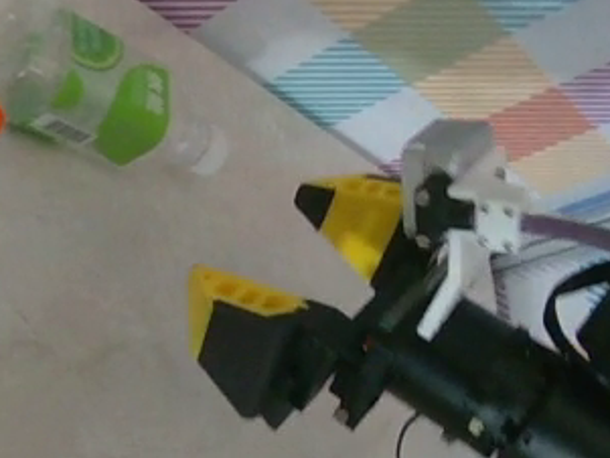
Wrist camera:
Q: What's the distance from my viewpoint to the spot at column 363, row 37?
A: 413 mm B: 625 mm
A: B
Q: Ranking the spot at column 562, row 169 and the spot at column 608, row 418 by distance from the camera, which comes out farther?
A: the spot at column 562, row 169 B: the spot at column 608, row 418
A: A
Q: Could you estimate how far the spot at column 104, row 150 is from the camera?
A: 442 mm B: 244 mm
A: A
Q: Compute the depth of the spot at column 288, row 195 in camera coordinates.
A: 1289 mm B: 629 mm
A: B
